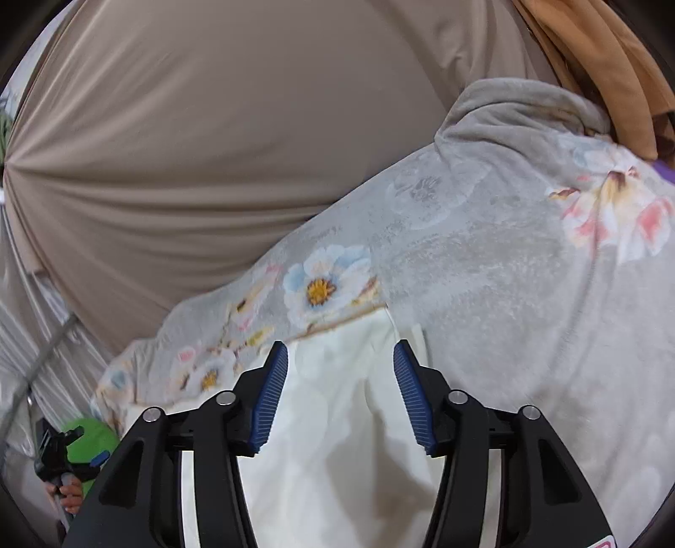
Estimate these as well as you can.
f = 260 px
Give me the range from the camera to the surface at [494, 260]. About 25.9 centimetres.
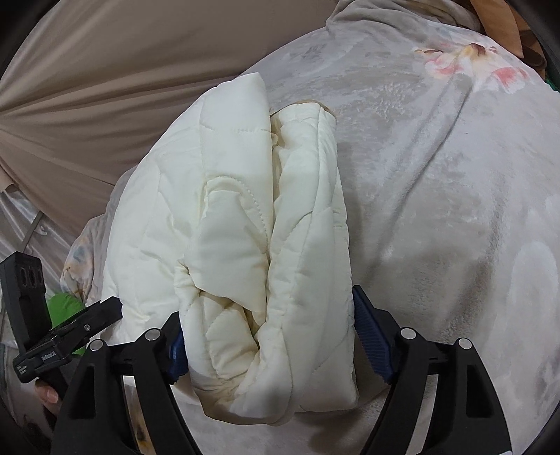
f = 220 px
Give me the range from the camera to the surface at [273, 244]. About 9.1 centimetres.
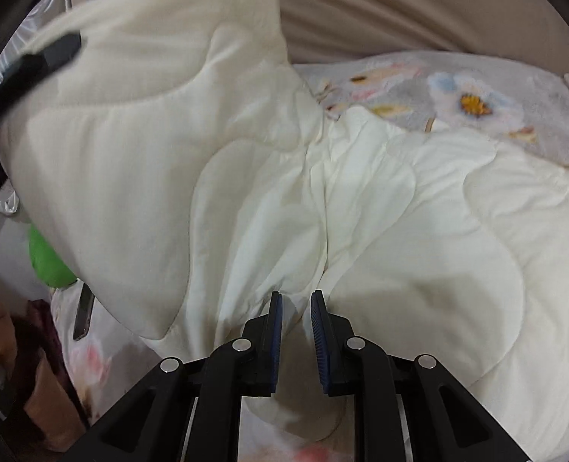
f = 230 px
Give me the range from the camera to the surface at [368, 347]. About 7.2 centimetres.
